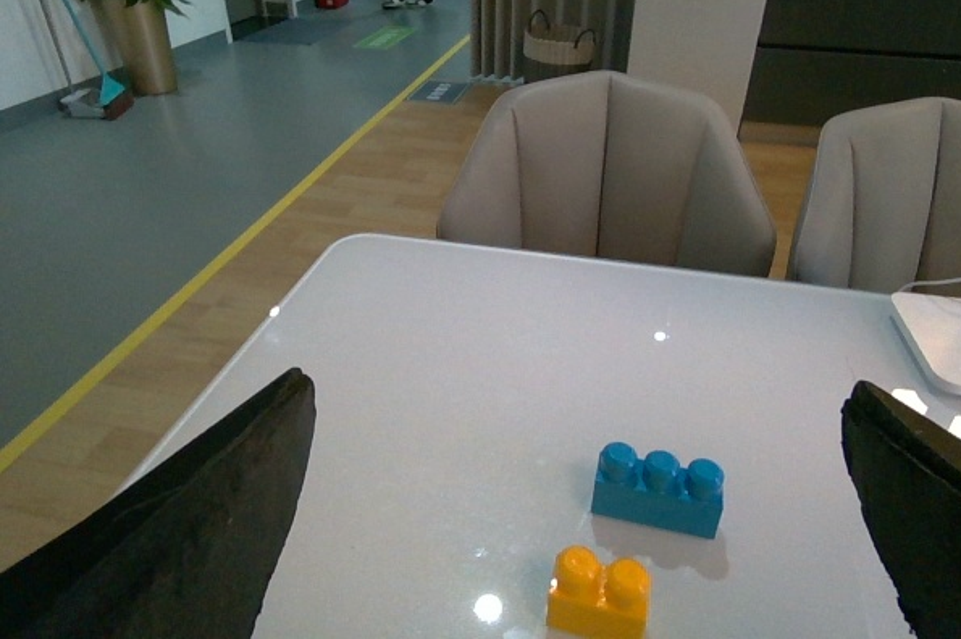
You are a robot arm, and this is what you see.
[request] Fingertips to the block at 601,602: how far, in centimetres? Reply in plain English.
[reply] Around 34.7 centimetres to the block at 601,602.
[request] How far is the blue plastic brick displaced sideways from the gripper fingers, in centimetres? Reply in plain English.
[reply] Roughly 9.0 centimetres to the right.
[request] From the fingertips, how far forward (along the gripper axis) is the blue plastic brick, in centimetres? Reply in plain English.
[reply] Roughly 24.2 centimetres.
[request] I'd like to know the vertical offset, gripper frame, from my fingers' line to the blue plastic brick. (Unit: centimetres) Reply in plain English.
[reply] 30.9 centimetres down in the tool frame.
